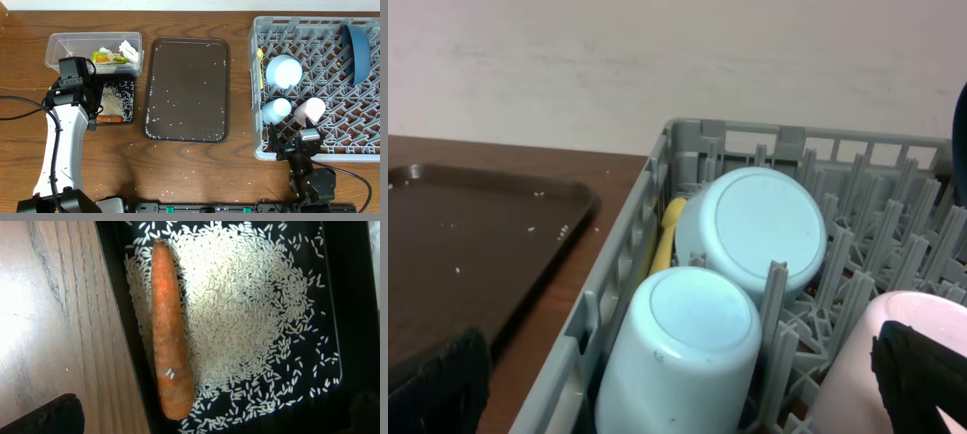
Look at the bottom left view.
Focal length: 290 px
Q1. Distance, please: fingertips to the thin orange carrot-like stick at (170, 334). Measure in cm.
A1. 11.3 centimetres.

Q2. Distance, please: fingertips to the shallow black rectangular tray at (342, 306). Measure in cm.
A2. 19.7 centimetres.

